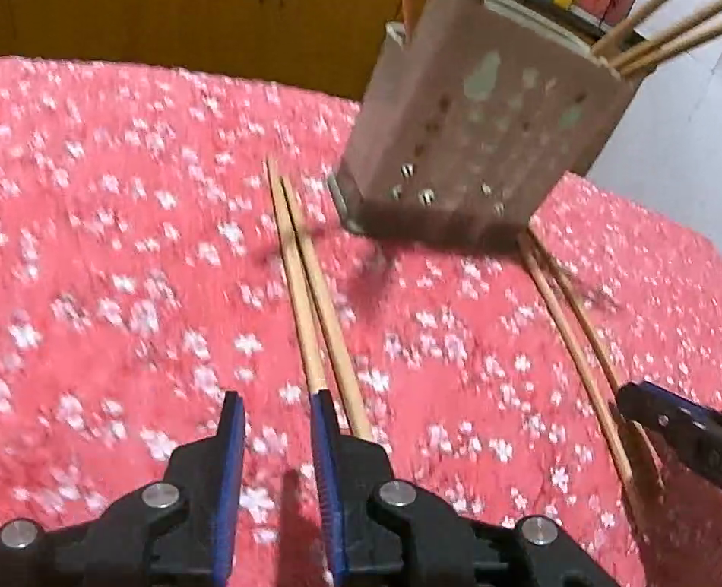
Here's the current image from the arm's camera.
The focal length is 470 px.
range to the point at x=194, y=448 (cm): 9
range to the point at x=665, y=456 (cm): 24
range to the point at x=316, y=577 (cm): 13
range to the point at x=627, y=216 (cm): 49
